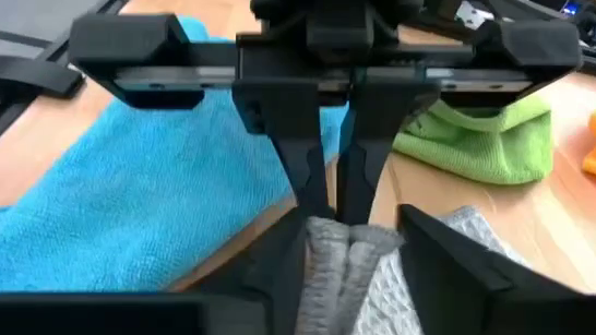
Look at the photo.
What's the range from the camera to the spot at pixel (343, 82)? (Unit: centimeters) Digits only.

12.2

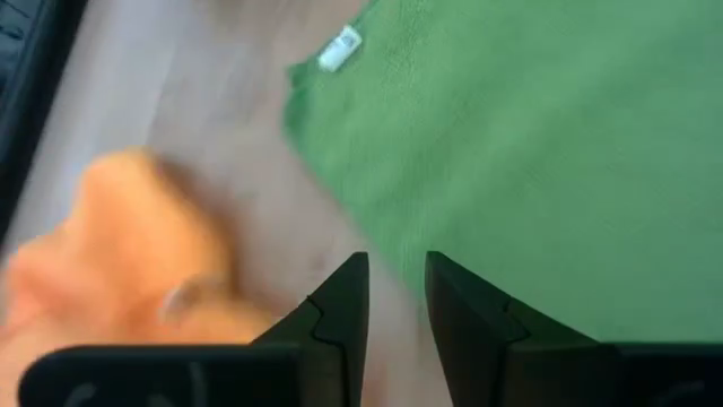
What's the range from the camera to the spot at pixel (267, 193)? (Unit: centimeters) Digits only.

17.9

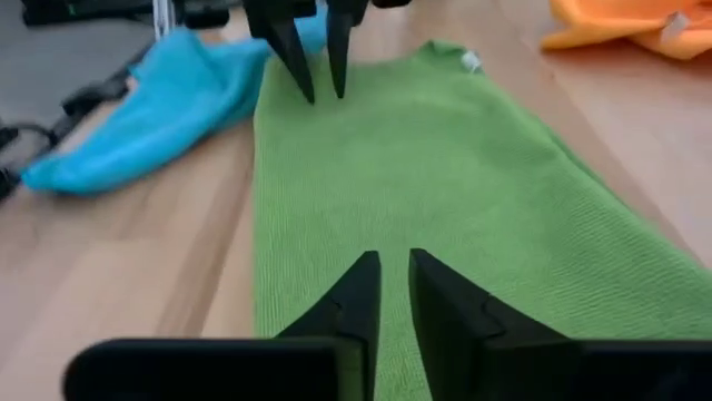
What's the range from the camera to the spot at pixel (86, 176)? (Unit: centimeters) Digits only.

24.0

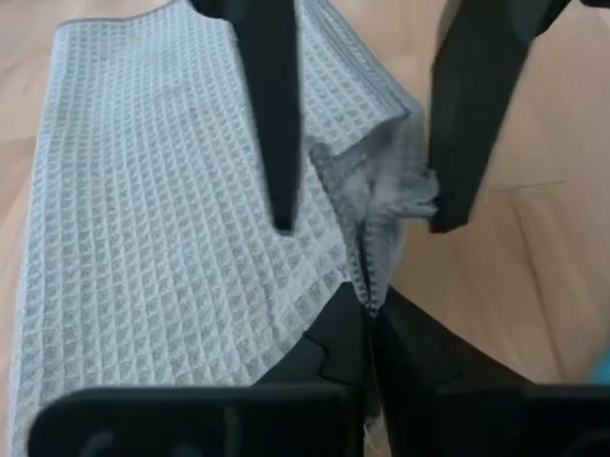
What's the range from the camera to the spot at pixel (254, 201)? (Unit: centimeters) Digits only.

18.9

